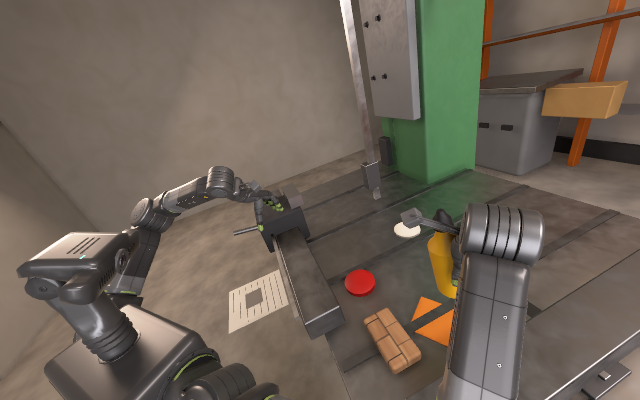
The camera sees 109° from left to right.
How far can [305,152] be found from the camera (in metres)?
4.33

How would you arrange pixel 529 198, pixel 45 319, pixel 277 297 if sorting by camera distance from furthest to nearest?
pixel 45 319 > pixel 277 297 > pixel 529 198

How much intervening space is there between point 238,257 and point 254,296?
0.70 metres

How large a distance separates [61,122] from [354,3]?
14.883ft

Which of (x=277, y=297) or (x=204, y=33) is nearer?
(x=277, y=297)

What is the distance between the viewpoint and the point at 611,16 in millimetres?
1715

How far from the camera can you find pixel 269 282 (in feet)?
7.07

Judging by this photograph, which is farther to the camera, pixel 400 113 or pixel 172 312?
pixel 172 312

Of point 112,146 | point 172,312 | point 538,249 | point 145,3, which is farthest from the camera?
point 112,146

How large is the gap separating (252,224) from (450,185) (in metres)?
2.63

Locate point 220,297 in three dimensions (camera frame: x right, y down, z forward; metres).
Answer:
(-0.931, 0.912, 2.158)

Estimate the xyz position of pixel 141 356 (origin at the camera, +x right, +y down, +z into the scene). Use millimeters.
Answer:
(-325, 285, 420)

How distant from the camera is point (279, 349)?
158.9cm

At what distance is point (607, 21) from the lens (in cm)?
186.6

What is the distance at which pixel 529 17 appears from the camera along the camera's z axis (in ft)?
8.53

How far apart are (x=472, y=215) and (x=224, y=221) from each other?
3.64 metres

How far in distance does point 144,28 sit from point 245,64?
1.26 metres

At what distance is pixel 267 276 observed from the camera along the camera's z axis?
2230 millimetres

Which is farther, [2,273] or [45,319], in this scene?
[45,319]

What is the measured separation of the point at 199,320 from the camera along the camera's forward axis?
6.521 feet

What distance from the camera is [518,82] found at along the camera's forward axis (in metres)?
2.30

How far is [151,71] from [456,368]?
428.0 cm

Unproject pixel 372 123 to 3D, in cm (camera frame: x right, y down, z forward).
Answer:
(103.8, -151.3, 456.1)
